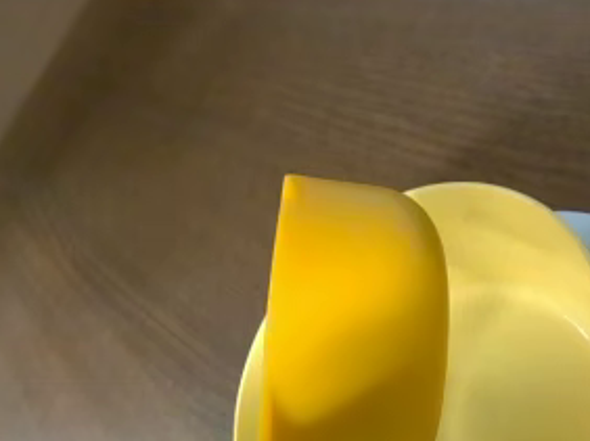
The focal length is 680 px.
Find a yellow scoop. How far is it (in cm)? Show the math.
Location: (356, 299)
Endpoints: (267, 346), (444, 361)
Apparent span = sqrt((444 - 267)^2 + (361 - 346)^2) = 178 px
Real span ≈ 3.0 cm
Depth = focal length * real span / apparent span = 680 * 3.0 / 178 = 11.5 cm
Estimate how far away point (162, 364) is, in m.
0.412
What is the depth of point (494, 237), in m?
0.199
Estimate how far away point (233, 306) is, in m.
0.389
